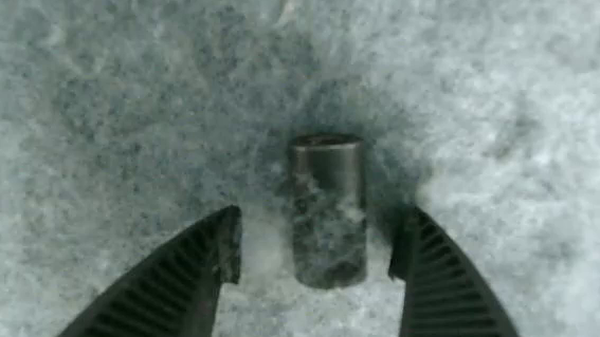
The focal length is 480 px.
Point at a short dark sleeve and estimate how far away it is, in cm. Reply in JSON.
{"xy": [327, 209], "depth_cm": 11.0}
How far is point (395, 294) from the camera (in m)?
0.123
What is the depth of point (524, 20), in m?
0.108
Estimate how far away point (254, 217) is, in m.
0.125
